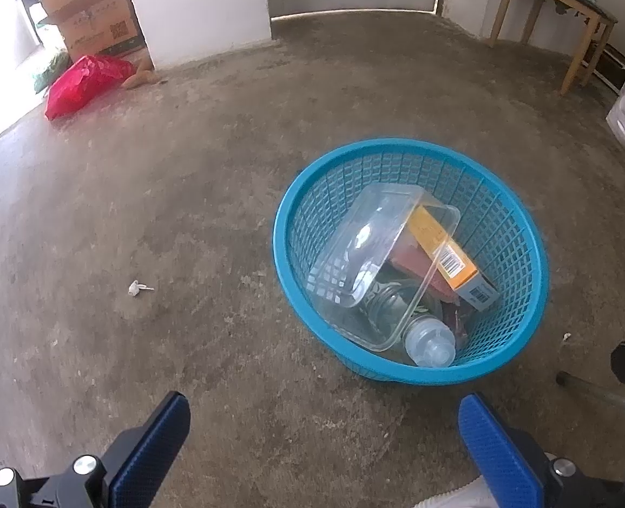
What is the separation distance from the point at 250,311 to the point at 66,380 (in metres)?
0.349

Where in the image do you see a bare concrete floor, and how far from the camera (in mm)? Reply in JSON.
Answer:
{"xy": [212, 223], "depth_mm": 555}

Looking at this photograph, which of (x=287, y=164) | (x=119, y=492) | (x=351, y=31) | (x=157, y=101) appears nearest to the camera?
(x=119, y=492)

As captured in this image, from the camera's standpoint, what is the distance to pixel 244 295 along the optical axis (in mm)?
482

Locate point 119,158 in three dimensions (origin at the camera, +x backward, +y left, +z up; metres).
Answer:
(-0.681, 0.453, 0.243)

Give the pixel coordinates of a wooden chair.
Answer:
(553,6)

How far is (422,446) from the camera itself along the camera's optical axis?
0.362 meters

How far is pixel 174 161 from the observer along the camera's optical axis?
650 millimetres

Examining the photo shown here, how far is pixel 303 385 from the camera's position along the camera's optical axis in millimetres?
412

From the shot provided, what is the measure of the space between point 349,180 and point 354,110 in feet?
1.450

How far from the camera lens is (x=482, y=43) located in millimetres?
1033

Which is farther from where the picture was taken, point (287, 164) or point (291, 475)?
point (287, 164)

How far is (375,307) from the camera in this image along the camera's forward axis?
0.298 metres

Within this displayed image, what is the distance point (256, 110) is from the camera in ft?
2.388

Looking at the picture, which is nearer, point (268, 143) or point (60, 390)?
point (60, 390)

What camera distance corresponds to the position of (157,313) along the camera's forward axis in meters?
0.473

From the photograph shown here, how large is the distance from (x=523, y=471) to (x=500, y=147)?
77.8 centimetres

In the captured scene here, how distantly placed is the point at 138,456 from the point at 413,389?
1.309 feet

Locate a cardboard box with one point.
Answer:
[96, 17]

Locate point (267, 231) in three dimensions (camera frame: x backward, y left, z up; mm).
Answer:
(-540, 72, 37)
